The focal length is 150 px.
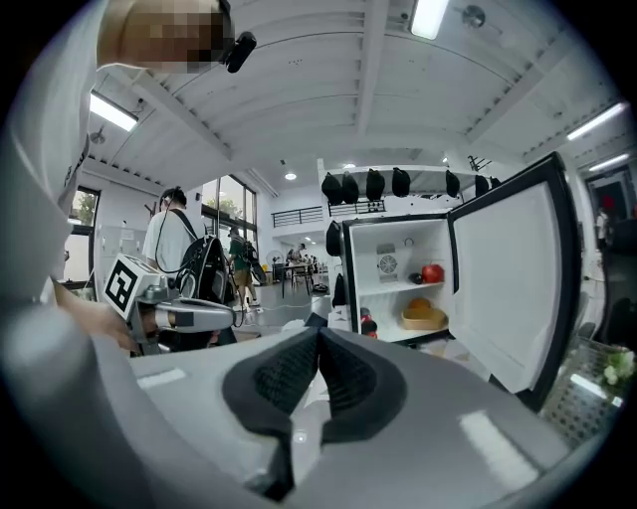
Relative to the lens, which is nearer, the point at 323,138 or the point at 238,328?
the point at 323,138

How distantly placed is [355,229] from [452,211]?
0.35 meters

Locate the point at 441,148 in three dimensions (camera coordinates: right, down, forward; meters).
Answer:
(1.854, -1.592, 1.633)

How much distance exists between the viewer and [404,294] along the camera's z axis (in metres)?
0.66

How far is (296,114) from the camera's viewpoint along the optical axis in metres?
1.46

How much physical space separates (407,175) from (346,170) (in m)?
0.50

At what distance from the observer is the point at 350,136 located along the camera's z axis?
1.75 meters

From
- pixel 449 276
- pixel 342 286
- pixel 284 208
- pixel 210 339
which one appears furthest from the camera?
pixel 284 208

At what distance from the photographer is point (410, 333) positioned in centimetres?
47.4

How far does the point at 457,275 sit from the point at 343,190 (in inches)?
37.42

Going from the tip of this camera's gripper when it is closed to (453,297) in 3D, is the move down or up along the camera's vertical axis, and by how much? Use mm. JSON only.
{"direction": "down", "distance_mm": 109}

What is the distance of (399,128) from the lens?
5.394 feet

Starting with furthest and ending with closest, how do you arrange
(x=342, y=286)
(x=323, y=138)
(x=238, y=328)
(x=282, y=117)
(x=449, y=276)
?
(x=238, y=328) > (x=323, y=138) > (x=282, y=117) > (x=342, y=286) > (x=449, y=276)

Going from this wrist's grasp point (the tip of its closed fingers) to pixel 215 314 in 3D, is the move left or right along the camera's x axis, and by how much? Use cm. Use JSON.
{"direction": "left", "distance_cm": 13.0}

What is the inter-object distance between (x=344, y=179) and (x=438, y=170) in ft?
3.15

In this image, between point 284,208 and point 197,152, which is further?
point 284,208

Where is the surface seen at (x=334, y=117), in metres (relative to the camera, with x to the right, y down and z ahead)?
(0.197, -1.749, 1.549)

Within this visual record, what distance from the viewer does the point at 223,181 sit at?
4.36 meters

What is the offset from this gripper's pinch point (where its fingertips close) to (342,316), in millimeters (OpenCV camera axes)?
(150, 341, 772)

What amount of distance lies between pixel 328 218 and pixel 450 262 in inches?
34.71

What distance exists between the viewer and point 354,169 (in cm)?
116.7

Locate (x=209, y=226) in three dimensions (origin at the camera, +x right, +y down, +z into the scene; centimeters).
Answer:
(-322.5, -78.2, 379.1)

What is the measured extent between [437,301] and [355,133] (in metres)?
2.21

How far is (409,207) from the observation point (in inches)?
64.30

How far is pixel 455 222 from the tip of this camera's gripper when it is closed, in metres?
0.56

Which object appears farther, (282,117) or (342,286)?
(282,117)

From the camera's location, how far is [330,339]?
0.307 feet
